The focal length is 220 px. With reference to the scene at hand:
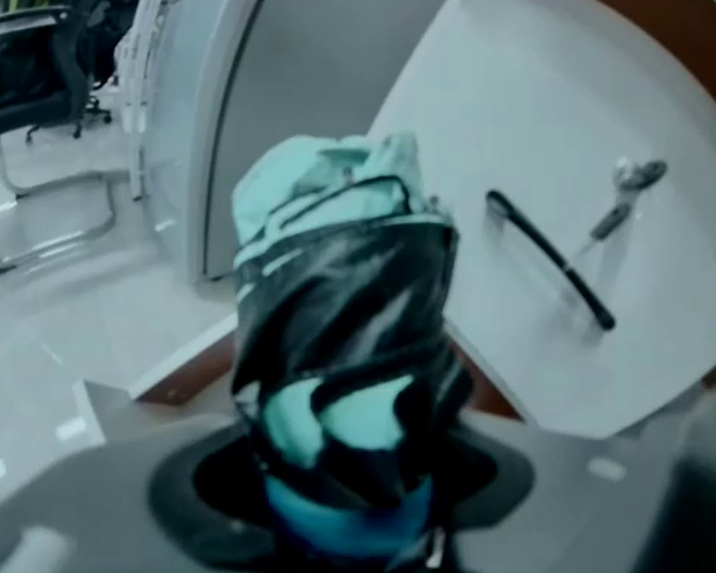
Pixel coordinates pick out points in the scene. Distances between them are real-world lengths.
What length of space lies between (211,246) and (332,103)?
1.433ft

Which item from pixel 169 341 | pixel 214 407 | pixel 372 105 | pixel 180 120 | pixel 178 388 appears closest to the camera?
pixel 178 388

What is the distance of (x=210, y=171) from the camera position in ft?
1.144

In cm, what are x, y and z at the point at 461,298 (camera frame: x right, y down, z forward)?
(7.7, 0.9, 16.1)

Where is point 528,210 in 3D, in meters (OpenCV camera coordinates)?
(0.104, -0.046, 0.118)

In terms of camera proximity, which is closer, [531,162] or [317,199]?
[317,199]

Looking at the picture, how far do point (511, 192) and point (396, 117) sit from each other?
0.318 feet

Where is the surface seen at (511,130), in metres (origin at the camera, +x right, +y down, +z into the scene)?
(0.095, -0.095, 0.109)

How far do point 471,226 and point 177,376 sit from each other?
0.902 ft

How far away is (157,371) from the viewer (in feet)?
0.489

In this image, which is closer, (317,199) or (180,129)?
(317,199)

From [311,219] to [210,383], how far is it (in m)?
0.277

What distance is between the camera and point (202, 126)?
0.905 ft

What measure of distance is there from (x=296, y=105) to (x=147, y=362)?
642 mm

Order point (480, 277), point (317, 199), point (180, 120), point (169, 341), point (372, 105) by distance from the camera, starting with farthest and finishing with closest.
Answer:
point (372, 105), point (169, 341), point (180, 120), point (480, 277), point (317, 199)

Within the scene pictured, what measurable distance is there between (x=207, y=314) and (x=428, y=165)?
59.1 centimetres

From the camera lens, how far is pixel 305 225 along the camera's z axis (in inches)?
2.57

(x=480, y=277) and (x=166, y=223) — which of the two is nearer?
(x=480, y=277)

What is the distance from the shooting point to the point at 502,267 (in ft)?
0.450

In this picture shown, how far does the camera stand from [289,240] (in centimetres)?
6.5

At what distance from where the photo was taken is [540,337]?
5.21 inches

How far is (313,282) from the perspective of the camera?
0.062 metres

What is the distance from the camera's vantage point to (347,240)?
0.210ft
